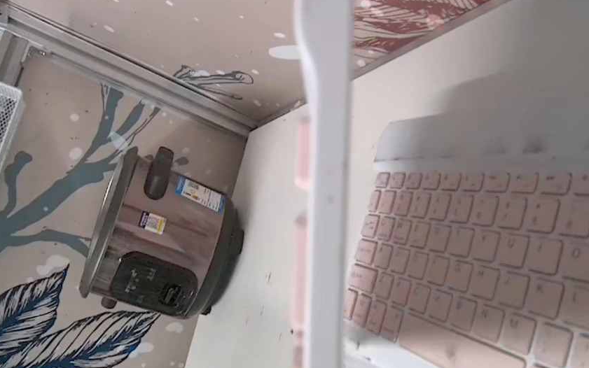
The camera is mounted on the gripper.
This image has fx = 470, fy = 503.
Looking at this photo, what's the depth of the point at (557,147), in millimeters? 224 millimeters
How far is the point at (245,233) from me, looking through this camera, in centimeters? 67 centimeters
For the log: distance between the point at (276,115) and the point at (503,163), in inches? 21 inches
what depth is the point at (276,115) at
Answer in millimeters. 766 millimeters
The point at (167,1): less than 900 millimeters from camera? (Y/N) Y
